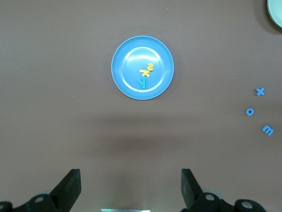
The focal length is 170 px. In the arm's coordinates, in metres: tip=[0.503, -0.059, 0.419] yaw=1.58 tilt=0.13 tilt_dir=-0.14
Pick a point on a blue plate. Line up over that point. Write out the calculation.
Blue plate: pixel (127, 59)
Spot straight below the gripper: (141, 99)
Gap right in the picture ≈ -0.042 m
Gap up in the picture ≈ 0.131 m
Picture right, in the arm's axes = (cos(yaw), sin(yaw)) = (cos(1.58), sin(1.58)) = (-0.009, 1.000)
Picture up, in the arm's axes = (-sin(yaw), cos(yaw)) = (-1.000, -0.009)
Move = gap right · picture right + gap up · picture up = -0.042 · (-0.009, 1.000) + 0.131 · (-1.000, -0.009) = (-0.131, -0.043) m
Target = tip + move = (0.503, -0.059) + (-0.131, -0.043) = (0.372, -0.102) m
Length of the move = √((-0.131)² + (-0.043)²) = 0.138 m
Lined up already (within 0.02 m)? 0.138 ≥ 0.02, so no
